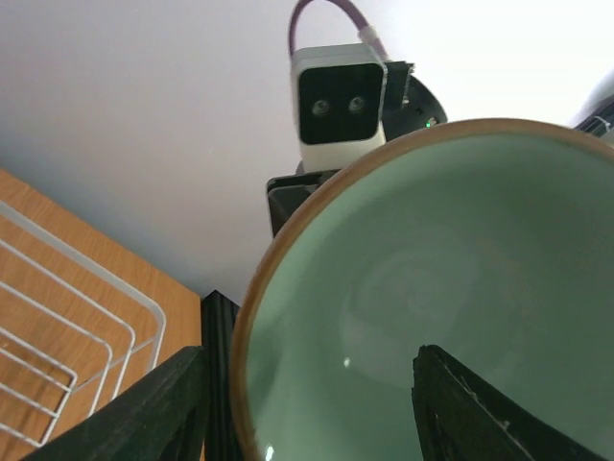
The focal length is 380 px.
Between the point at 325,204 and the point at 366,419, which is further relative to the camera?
the point at 366,419

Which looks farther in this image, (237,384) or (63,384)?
(63,384)

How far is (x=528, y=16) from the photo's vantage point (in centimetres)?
65.6

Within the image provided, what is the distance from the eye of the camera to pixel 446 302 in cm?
13.2

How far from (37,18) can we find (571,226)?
0.652 meters

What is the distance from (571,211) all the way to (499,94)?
0.726m

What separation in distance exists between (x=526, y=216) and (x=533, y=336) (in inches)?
1.81

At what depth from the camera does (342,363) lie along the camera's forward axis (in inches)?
5.11

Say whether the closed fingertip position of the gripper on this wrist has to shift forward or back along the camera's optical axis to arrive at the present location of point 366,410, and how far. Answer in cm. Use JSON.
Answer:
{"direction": "forward", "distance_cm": 3.3}

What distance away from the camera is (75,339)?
0.426 m

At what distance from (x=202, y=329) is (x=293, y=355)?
59.6 centimetres

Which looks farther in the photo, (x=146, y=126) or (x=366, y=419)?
(x=146, y=126)

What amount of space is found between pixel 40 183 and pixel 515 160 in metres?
0.692

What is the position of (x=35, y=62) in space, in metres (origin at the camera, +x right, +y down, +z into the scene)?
(-0.378, -0.237, 0.521)

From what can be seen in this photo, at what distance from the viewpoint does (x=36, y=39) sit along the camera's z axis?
510mm

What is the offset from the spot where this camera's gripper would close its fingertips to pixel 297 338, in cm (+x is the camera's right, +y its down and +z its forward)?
(-0.3, -0.2, 2.0)

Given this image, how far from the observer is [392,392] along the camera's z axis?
0.133 metres

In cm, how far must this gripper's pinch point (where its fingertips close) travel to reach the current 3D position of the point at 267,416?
2.0

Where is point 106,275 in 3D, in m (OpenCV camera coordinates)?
(-0.197, 0.043, 0.371)

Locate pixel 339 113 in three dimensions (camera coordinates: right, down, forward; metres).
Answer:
(0.018, -0.060, 0.190)

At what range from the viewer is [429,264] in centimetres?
12.7

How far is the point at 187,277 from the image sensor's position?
2.430ft

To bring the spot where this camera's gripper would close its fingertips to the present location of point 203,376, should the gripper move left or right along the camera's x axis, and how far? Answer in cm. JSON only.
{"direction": "left", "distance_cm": 2.7}

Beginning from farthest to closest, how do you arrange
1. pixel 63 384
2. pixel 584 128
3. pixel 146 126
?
pixel 584 128 > pixel 146 126 > pixel 63 384

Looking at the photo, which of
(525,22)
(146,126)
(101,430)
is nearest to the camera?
(101,430)

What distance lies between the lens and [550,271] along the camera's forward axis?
0.122 metres

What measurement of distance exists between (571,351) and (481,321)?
0.096 feet
